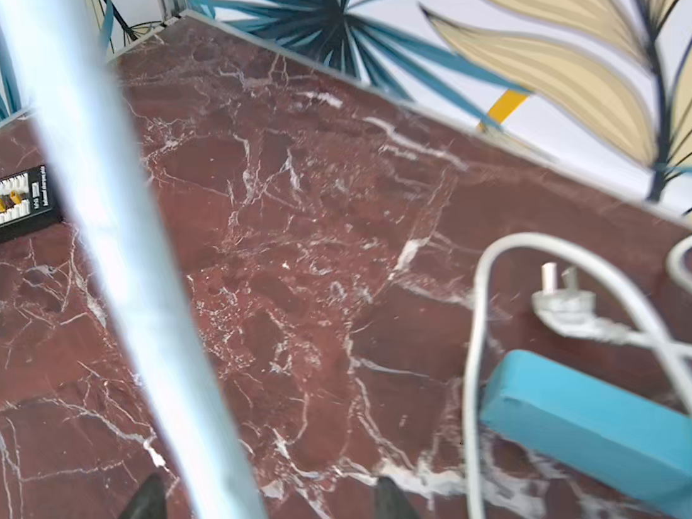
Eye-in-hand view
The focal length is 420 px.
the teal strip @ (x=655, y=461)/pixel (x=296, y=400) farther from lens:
Pixel (x=296, y=400).
